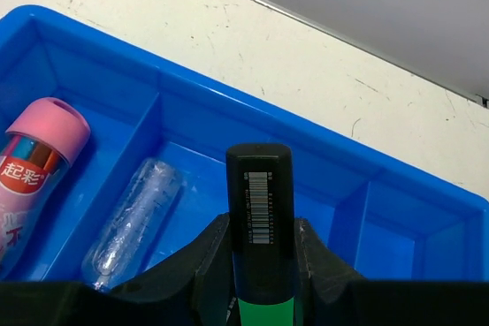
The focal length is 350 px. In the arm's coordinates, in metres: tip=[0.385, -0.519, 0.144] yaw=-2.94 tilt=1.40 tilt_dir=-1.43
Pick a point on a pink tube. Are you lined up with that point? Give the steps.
Pink tube: pixel (35, 165)
Spot straight below the gripper: (263, 225)
Offset right in the picture ≈ -0.125 m
Offset up in the picture ≈ 0.056 m
Picture right, in the arm's axes = (cos(yaw), sin(yaw)) = (cos(-2.94), sin(-2.94)) = (-0.980, -0.200)
Picture up, in the arm's axes = (-sin(yaw), cos(yaw)) = (0.200, -0.980)
Move = offset right * picture right + offset up * picture up = -0.125 * (-0.980, -0.200) + 0.056 * (0.200, -0.980) = (0.134, -0.030) m
Goal = tip + move = (0.385, -0.519) + (0.134, -0.030) = (0.519, -0.549) m
Length of the move = sqrt(0.134^2 + (-0.030)^2) = 0.137 m
Lined up (within 0.02 m)? 0.137 >= 0.02, so no
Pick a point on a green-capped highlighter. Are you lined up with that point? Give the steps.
Green-capped highlighter: pixel (259, 227)
Spot straight below the gripper: (263, 225)
Offset right in the picture ≈ -0.005 m
Offset up in the picture ≈ -0.006 m
Picture right, in the arm's axes = (cos(yaw), sin(yaw)) = (cos(-2.94), sin(-2.94)) = (-0.980, -0.200)
Picture up, in the arm's axes = (-sin(yaw), cos(yaw)) = (0.200, -0.980)
Move = offset right * picture right + offset up * picture up = -0.005 * (-0.980, -0.200) + (-0.006) * (0.200, -0.980) = (0.004, 0.007) m
Goal = tip + move = (0.385, -0.519) + (0.004, 0.007) = (0.389, -0.512) m
Length of the move = sqrt(0.004^2 + 0.007^2) = 0.008 m
Lined up (within 0.02 m)? 0.008 < 0.02, so yes
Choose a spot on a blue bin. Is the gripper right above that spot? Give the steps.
Blue bin: pixel (424, 192)
Spot straight below the gripper: (263, 225)
Offset right in the picture ≈ 0.135 m
Offset up in the picture ≈ 0.063 m
Picture right, in the arm's axes = (cos(yaw), sin(yaw)) = (cos(-2.94), sin(-2.94)) = (-0.980, -0.200)
Picture up, in the arm's axes = (-sin(yaw), cos(yaw)) = (0.200, -0.980)
Move = offset right * picture right + offset up * picture up = 0.135 * (-0.980, -0.200) + 0.063 * (0.200, -0.980) = (-0.120, -0.089) m
Goal = tip + move = (0.385, -0.519) + (-0.120, -0.089) = (0.265, -0.608) m
Length of the move = sqrt((-0.120)^2 + (-0.089)^2) = 0.149 m
Lined up (within 0.02 m)? 0.149 >= 0.02, so no
